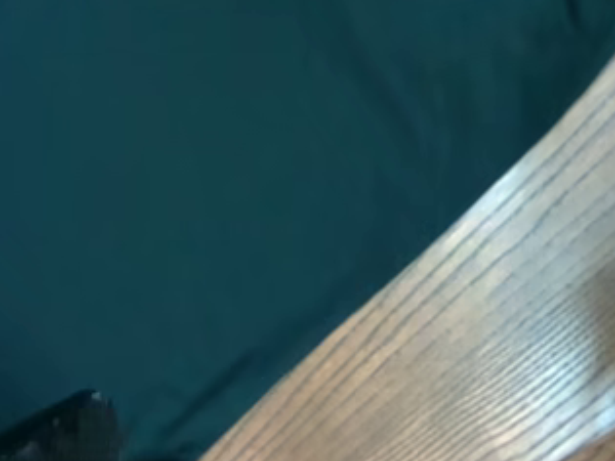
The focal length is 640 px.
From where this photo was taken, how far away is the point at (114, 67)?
0.36 meters
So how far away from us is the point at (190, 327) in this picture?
0.40 meters
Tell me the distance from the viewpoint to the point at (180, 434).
0.43 meters
